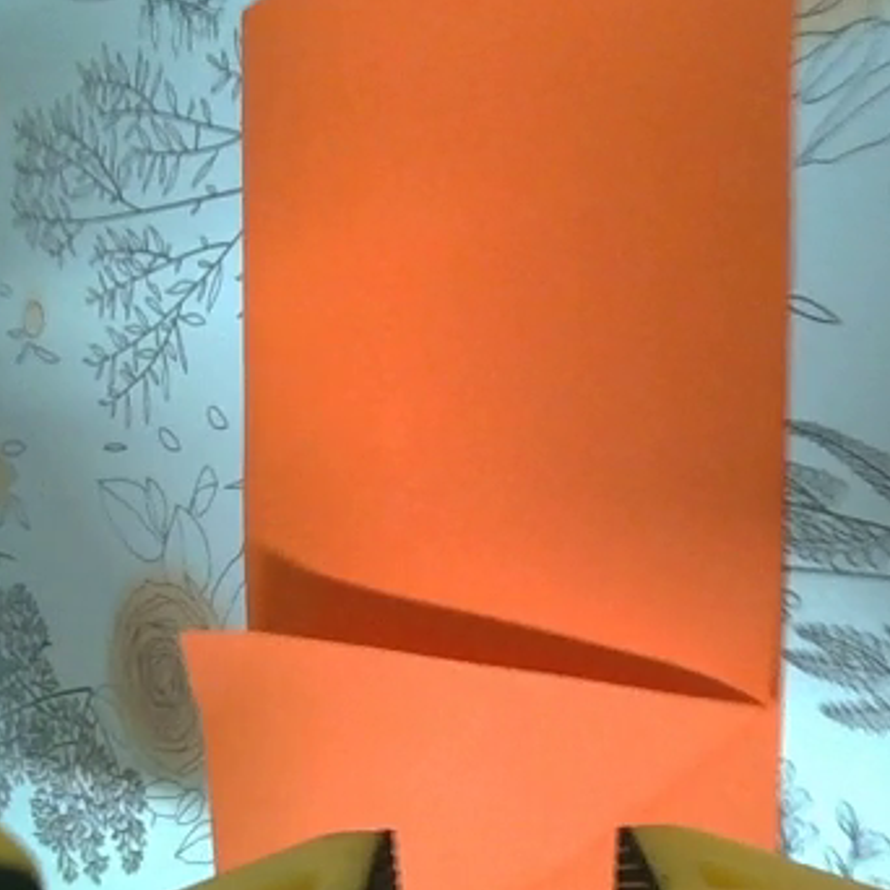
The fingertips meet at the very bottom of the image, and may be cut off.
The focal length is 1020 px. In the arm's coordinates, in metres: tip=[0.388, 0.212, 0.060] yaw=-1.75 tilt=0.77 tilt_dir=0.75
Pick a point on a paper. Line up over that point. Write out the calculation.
Paper: pixel (516, 284)
Going straight down, the gripper lands at: (731, 761)
Gap right in the image ≈ -0.029 m
Gap up in the image ≈ 0.065 m
Image right, in the arm's axes = (cos(yaw), sin(yaw)) = (cos(-1.75), sin(-1.75)) = (-0.178, -0.984)
Image up, in the arm's axes = (-sin(yaw), cos(yaw)) = (0.984, -0.178)
Move = gap right * image right + gap up * image up = -0.029 * (-0.178, -0.984) + 0.065 * (0.984, -0.178) = (0.069, 0.017) m
Goal = tip + move = (0.388, 0.212) + (0.069, 0.017) = (0.457, 0.229) m
Distance to move = sqrt(0.069^2 + 0.017^2) = 0.071 m
Lined up to begin with (within 0.02 m)? 0.071 >= 0.02, so no
